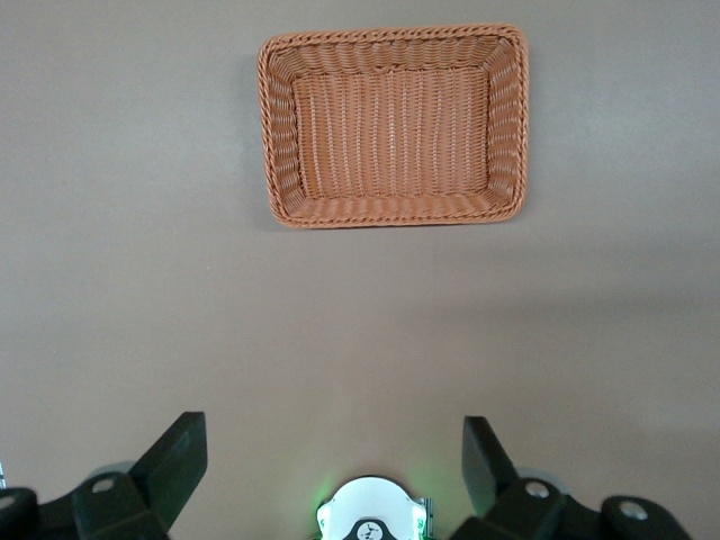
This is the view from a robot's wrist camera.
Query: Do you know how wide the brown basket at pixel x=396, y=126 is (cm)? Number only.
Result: 34
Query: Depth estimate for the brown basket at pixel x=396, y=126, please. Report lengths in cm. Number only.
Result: 62
